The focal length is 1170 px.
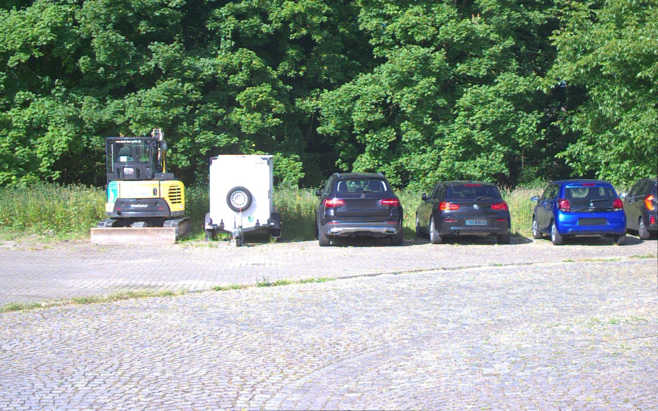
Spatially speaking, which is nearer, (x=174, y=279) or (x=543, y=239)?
(x=174, y=279)

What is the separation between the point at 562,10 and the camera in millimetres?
41061

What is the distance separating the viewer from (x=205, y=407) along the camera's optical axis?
8.04 metres

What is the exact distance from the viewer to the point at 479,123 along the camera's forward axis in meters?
42.0

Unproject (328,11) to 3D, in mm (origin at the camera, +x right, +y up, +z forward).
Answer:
(59, 6257, 38904)

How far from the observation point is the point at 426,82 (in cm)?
3853

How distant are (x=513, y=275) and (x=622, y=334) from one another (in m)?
7.43

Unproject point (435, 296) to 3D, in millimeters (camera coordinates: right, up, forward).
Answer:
(1405, -1223, 15161)

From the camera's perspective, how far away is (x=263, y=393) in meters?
8.57

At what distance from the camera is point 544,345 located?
34.8ft

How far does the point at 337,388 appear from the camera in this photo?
28.8ft

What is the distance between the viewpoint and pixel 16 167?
3623 centimetres

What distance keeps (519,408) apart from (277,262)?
15.4m

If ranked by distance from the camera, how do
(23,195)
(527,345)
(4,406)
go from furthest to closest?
(23,195) > (527,345) > (4,406)

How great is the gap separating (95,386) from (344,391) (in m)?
1.86

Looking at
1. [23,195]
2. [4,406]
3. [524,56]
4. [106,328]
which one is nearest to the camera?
[4,406]

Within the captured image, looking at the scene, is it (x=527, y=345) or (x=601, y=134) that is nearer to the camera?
(x=527, y=345)

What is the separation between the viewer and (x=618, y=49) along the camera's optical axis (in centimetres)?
3435

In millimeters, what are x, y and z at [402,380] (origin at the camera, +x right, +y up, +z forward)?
(574, -1353, 8946)

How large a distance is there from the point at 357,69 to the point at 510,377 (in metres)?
34.9

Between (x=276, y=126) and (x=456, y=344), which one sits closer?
(x=456, y=344)

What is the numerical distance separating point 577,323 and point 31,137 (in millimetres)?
27933

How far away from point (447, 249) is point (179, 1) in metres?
16.5
